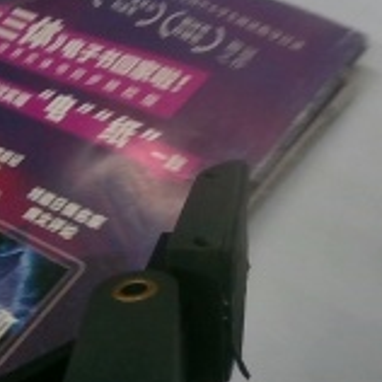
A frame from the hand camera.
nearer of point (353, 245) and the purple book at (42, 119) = point (353, 245)
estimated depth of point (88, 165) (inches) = 7.1
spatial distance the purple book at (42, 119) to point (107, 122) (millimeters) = 27
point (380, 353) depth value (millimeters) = 133
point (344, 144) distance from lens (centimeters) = 16.7
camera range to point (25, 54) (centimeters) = 21.9
